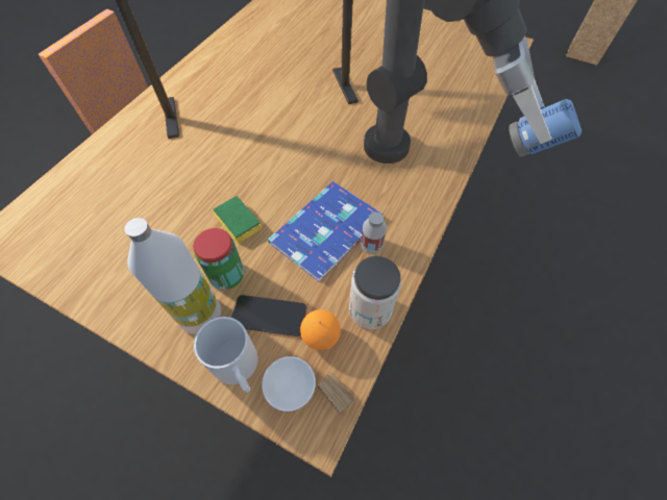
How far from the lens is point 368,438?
1.476m

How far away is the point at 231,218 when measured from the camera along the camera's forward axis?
90.9 centimetres

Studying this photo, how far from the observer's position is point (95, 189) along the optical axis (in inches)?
38.86

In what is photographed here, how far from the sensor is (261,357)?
77.3 cm

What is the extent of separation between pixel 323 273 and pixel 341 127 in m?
0.464

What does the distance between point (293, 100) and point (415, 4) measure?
1.662 ft

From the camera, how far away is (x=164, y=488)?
139.1cm

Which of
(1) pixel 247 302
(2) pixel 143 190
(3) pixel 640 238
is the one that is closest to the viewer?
(1) pixel 247 302

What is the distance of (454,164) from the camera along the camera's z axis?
3.399ft

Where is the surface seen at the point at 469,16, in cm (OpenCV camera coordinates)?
(18.5, -31.9, 54.7)

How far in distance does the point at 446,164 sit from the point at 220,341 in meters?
0.698

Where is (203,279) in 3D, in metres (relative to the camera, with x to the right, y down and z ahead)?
(-0.231, 0.053, 0.714)

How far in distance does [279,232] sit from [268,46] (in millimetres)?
739

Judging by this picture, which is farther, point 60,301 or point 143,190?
point 143,190

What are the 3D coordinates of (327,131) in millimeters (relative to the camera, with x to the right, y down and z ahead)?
(-16, -323, 1095)

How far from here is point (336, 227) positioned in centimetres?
91.2

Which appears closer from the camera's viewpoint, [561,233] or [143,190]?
[143,190]

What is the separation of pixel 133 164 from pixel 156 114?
0.189 metres

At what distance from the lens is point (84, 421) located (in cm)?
150.0

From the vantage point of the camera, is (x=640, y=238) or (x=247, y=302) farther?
(x=640, y=238)

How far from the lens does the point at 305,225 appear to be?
0.914 metres

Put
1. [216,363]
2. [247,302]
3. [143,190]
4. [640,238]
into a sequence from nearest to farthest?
[216,363] < [247,302] < [143,190] < [640,238]

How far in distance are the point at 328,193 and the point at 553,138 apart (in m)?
0.482
